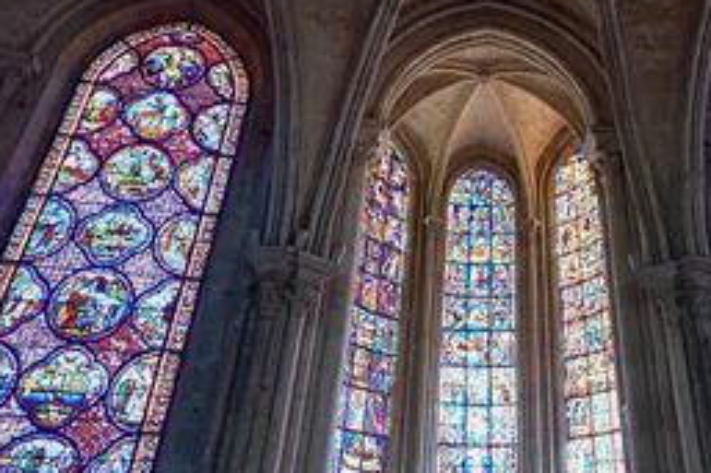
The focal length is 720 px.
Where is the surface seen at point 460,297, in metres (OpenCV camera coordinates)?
(1.48, 0.80, 9.64)

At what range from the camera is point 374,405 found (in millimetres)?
8654

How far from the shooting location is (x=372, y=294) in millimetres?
9254

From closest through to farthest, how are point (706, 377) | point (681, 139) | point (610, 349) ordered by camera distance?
point (706, 377) < point (681, 139) < point (610, 349)

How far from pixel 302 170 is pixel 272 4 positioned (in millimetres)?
1810

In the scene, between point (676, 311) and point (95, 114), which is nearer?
point (676, 311)

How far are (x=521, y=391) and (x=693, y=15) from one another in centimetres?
487

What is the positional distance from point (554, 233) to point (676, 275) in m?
3.84

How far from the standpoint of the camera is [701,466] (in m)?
5.22

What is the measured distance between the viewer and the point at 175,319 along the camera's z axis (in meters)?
7.04

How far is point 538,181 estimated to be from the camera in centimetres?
1044

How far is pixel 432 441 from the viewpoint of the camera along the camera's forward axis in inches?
340

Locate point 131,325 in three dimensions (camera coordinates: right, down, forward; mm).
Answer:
(-1902, 748, 7015)

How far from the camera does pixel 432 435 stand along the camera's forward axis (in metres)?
8.66

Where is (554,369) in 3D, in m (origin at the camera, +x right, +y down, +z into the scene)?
(2.49, 1.62, 8.68)

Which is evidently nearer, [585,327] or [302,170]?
[302,170]

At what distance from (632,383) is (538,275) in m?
3.52

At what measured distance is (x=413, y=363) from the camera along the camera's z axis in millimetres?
9038

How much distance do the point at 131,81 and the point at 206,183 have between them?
1.74 meters

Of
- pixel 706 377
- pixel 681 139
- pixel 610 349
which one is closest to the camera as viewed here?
pixel 706 377

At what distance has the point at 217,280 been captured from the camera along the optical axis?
7.18 m

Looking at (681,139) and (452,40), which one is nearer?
(681,139)

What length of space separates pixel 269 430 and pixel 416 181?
18.4ft
